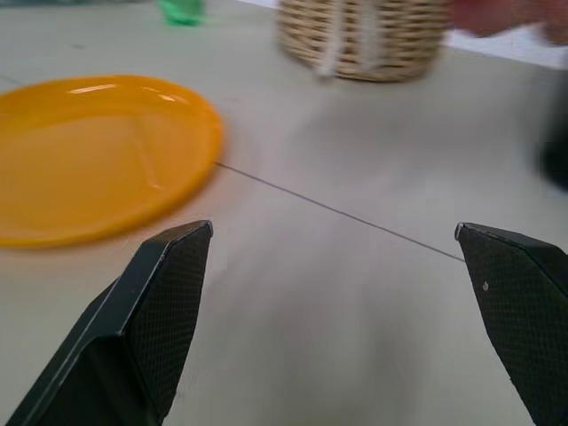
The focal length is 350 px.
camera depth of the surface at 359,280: 18 cm
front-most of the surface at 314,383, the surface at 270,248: the surface at 314,383
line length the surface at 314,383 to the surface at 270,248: 8 cm
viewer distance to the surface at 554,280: 6 cm
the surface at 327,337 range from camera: 15 cm
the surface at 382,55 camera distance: 36 cm
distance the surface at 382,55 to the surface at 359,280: 27 cm
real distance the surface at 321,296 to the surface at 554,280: 12 cm
